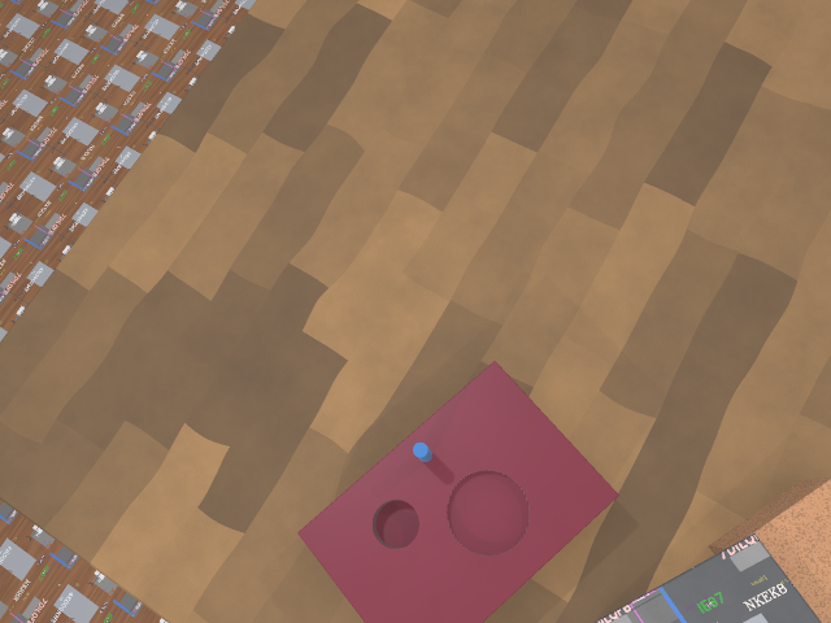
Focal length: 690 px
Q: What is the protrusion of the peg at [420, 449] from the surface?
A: about 0.043 metres
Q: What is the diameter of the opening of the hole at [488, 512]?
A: about 0.054 metres
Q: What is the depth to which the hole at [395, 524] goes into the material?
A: about 0.017 metres
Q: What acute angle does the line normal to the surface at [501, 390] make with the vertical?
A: about 0 deg
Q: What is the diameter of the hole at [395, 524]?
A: about 0.031 metres
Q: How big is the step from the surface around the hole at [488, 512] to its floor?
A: about 0.007 metres
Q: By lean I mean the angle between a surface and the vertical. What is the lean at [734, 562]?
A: about 65 deg
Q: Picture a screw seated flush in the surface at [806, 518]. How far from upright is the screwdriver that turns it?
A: about 0 deg
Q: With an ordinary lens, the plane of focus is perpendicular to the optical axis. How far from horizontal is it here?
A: about 17 deg
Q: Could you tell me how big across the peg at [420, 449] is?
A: about 0.009 metres
